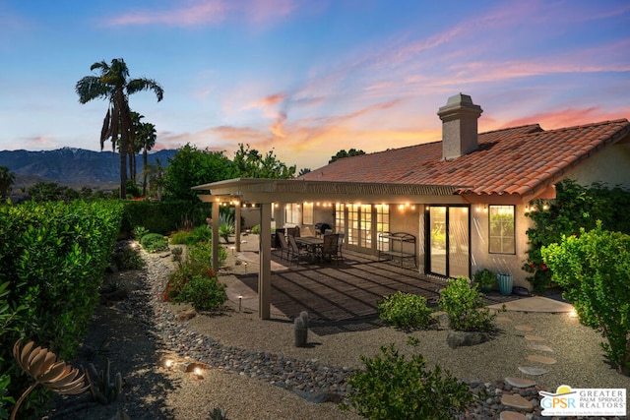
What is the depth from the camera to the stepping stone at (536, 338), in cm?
603.5
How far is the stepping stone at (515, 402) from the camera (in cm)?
405.1
